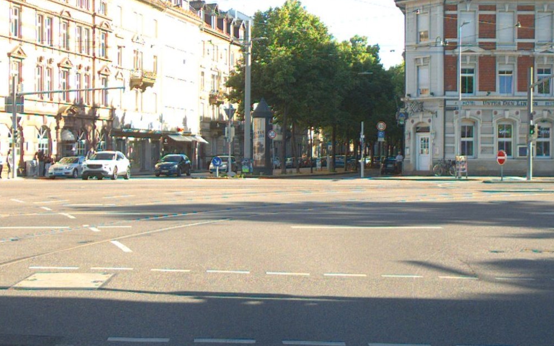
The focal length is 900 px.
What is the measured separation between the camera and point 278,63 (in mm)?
66293

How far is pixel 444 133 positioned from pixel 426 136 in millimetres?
1557

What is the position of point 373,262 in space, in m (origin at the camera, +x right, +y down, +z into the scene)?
(1.28, 1.14, 12.00)

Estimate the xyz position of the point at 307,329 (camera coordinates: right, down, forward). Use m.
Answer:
(0.25, 1.25, 7.57)

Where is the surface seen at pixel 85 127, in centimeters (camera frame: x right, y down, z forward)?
(-1537, -347, 7157)

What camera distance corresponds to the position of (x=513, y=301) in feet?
30.0

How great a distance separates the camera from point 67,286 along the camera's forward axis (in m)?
9.23

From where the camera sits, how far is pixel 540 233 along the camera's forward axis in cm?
1614

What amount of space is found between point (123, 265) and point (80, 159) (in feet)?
162

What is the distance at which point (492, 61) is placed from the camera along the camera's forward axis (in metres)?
58.1

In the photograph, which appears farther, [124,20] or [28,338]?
[124,20]

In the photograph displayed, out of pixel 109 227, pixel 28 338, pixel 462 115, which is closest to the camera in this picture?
pixel 28 338

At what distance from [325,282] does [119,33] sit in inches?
2740

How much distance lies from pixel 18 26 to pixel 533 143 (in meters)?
35.4

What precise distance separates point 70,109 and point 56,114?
1.87m

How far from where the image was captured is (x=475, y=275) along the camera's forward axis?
1096 cm

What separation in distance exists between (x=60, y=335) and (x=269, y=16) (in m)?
64.5

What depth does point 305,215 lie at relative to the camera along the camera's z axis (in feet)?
63.1

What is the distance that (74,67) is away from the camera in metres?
69.1

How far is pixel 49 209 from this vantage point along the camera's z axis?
68.2 feet

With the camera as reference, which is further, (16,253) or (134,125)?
(134,125)

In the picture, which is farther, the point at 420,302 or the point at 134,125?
the point at 134,125

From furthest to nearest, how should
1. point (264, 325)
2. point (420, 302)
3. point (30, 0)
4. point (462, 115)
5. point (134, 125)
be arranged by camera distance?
1. point (134, 125)
2. point (30, 0)
3. point (462, 115)
4. point (420, 302)
5. point (264, 325)
